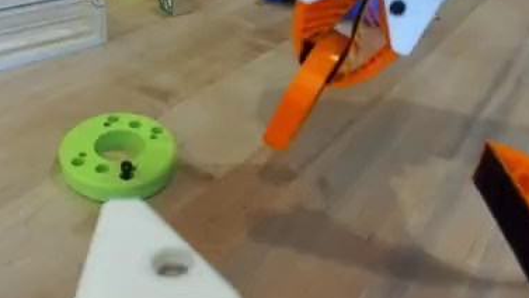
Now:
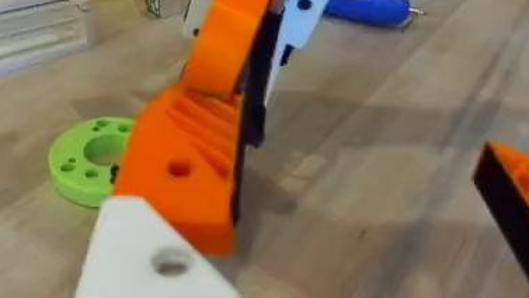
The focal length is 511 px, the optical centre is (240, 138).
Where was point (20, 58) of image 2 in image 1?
[33, 52]
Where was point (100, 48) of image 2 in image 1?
[112, 44]
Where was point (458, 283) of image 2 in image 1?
[466, 289]
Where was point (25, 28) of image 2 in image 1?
[39, 22]
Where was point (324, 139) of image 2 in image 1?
[334, 141]
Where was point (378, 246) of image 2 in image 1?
[386, 249]
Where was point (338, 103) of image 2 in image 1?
[349, 105]
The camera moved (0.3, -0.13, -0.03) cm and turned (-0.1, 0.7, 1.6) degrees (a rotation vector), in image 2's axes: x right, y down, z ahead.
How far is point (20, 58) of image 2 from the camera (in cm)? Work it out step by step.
Match in image 1: (33, 52)
Lens distortion: small
Corrected for the turn = (33, 52) rotated by (0.1, -0.7, -1.6) degrees = (23, 57)
Parallax in x = 23 - 20 = 3 px, too small to triangulate
Depth ≈ 49.7 cm
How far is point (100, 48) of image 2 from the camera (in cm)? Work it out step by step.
Match in image 1: (112, 44)
Lens distortion: small
Corrected for the turn = (112, 44) rotated by (0.1, -0.7, -1.6) degrees = (103, 46)
Parallax in x = 103 - 100 = 3 px, too small to triangulate
Depth ≈ 54.5 cm
